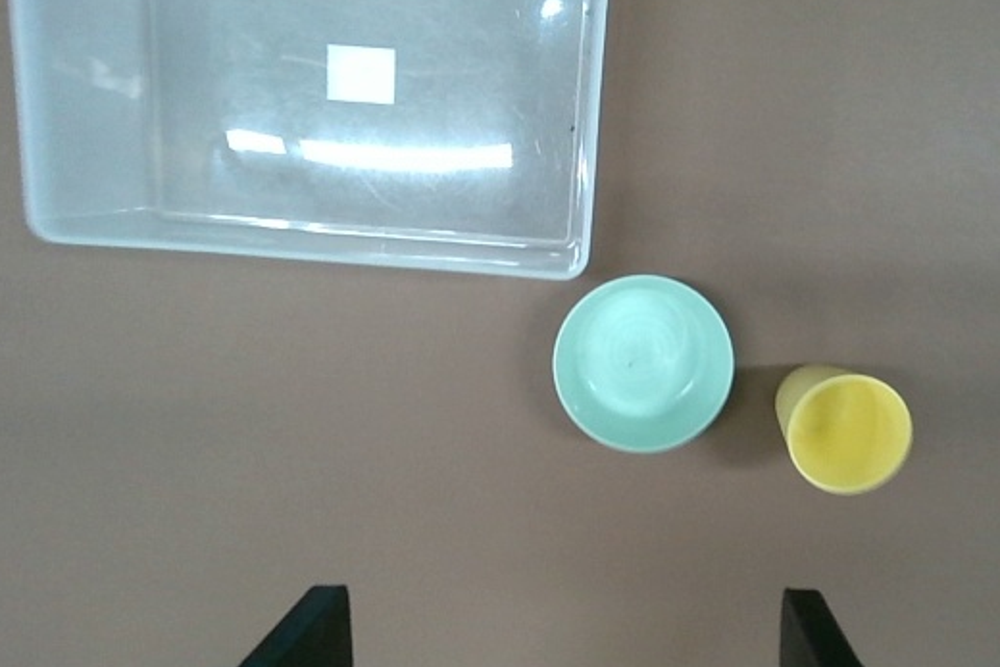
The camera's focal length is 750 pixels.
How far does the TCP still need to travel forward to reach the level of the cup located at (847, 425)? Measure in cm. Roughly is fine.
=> 36
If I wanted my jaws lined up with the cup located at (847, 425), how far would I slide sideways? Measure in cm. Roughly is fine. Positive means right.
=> 18
